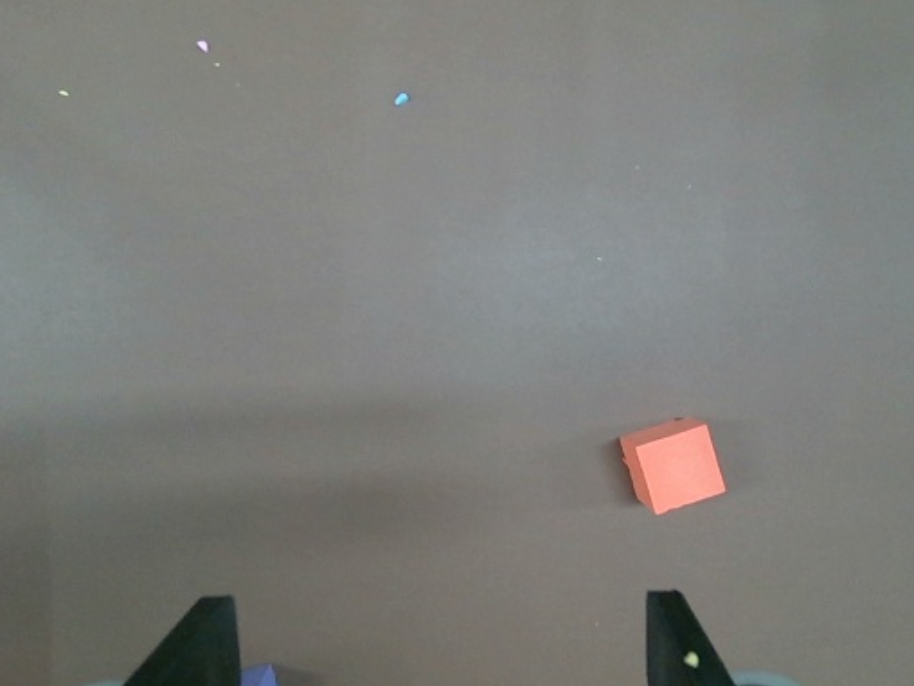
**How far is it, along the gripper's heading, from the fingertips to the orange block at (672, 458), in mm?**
about 392 mm

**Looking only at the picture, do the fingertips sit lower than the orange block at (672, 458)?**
yes

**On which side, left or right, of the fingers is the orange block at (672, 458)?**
right

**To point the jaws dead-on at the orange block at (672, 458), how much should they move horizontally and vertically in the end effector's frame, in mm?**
right 162 mm, then down 75 mm

